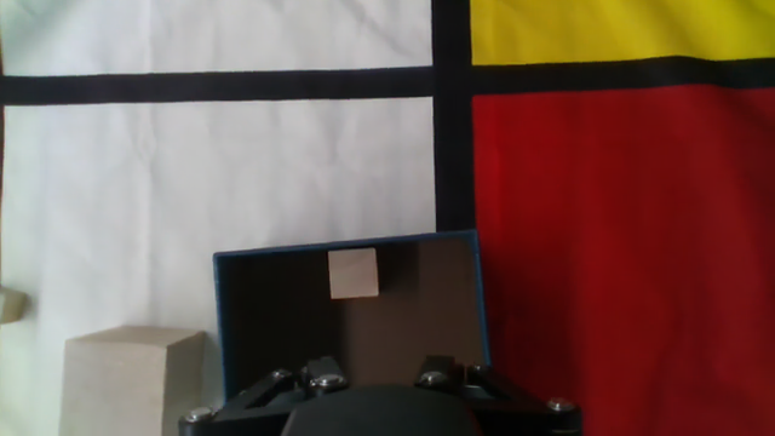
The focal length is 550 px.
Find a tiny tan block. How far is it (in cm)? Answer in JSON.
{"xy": [354, 279], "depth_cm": 33.6}
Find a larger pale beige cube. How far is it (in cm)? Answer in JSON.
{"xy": [133, 365], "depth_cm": 30.6}
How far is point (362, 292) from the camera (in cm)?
33.6
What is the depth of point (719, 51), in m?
0.375
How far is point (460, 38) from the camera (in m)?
0.377
